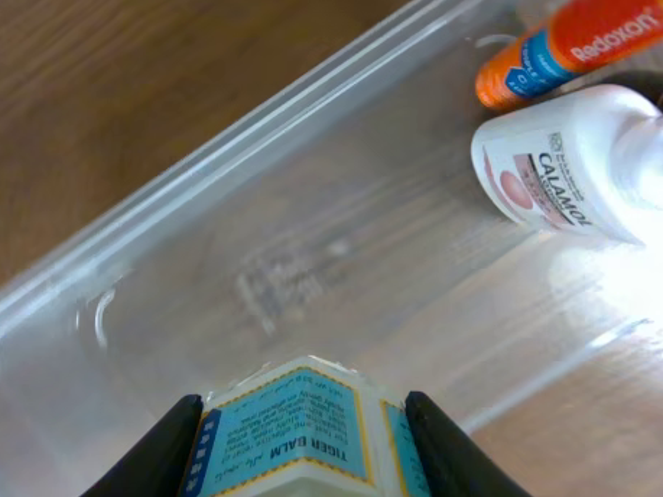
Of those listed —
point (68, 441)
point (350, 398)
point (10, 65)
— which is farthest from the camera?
point (68, 441)

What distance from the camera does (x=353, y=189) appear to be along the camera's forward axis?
0.26 m

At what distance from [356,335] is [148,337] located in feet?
0.39

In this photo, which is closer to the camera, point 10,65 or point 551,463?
point 10,65

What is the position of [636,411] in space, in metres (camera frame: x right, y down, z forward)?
(0.180, 0.096, 0.283)

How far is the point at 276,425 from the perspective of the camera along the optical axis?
7.1cm

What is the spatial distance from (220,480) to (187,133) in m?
0.22

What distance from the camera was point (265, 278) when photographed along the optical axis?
26.1cm

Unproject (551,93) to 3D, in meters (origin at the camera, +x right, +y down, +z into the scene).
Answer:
(0.095, -0.067, 0.207)

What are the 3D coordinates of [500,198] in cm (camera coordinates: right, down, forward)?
(8.4, -2.5, 23.9)

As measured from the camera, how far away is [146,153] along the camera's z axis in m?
0.25

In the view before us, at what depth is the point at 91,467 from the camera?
0.885 ft

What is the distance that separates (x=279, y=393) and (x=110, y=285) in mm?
215

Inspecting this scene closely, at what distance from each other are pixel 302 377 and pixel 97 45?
9.55 inches

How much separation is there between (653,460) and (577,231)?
0.18m

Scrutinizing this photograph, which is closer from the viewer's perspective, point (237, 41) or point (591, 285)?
point (237, 41)

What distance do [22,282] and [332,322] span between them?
177 millimetres

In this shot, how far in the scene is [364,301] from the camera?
0.873 feet

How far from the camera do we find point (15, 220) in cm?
25.2

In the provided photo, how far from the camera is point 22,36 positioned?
24.1 cm

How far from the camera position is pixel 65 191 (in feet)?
0.82

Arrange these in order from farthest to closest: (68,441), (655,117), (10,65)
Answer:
(68,441) → (10,65) → (655,117)
